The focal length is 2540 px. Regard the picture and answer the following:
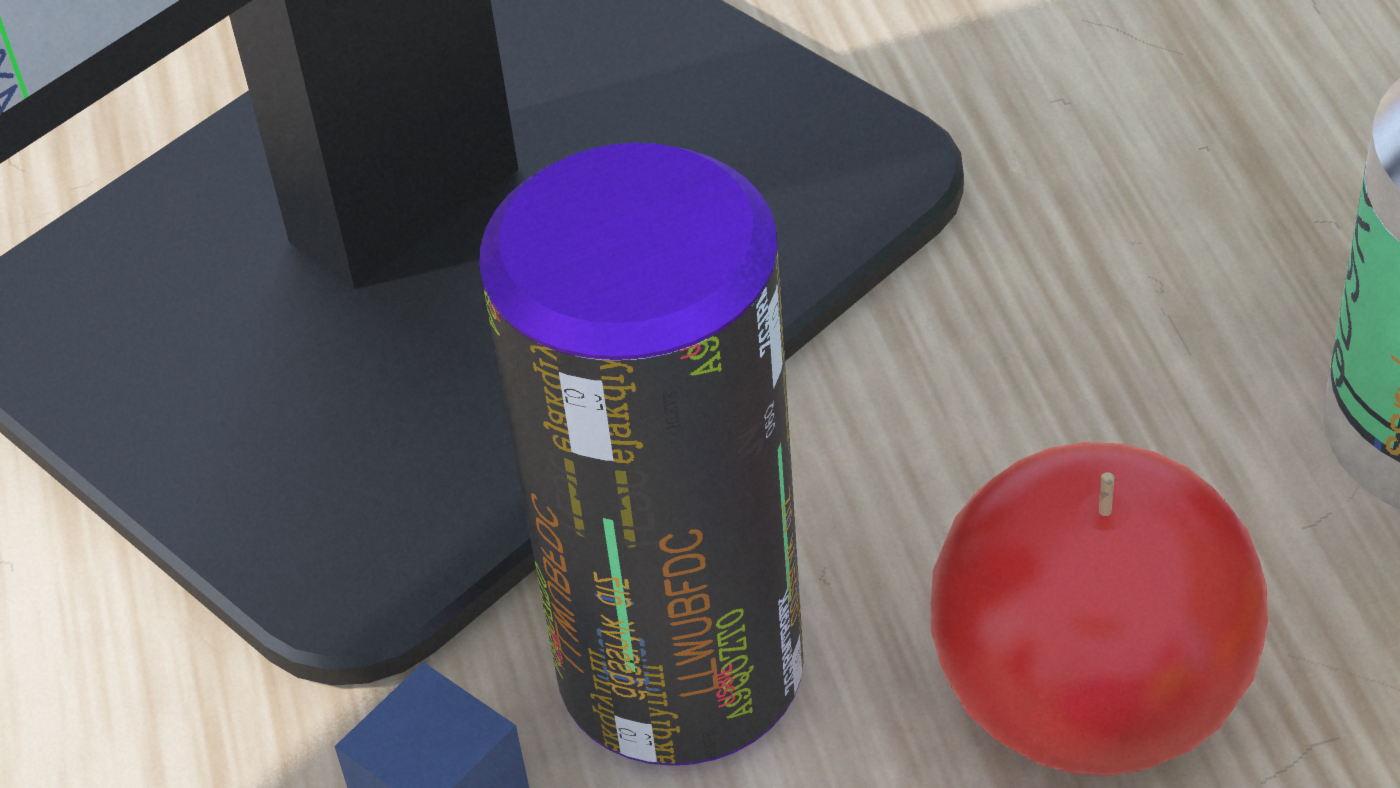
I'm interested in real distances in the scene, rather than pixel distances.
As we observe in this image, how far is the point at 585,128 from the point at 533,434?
20.3cm

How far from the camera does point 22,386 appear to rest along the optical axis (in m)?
0.604

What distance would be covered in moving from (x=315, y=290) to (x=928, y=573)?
0.551ft

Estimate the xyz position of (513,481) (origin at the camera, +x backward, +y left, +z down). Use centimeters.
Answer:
(-57.4, 4.2, 2.0)

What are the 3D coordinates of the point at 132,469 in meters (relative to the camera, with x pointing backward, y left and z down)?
(-0.584, 0.130, 0.017)

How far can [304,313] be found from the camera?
0.613m

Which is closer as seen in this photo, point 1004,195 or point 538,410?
point 538,410

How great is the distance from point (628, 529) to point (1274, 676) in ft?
0.507

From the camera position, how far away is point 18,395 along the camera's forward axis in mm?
602

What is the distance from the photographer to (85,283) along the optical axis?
2.051 feet

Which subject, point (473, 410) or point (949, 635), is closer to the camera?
point (949, 635)

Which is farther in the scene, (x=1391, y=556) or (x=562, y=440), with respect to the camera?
(x=1391, y=556)

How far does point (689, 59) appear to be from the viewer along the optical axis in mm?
666

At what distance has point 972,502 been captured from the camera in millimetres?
510

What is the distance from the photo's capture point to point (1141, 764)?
0.500m

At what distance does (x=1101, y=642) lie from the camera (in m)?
0.481

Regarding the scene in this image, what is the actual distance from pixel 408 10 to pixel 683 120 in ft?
0.310
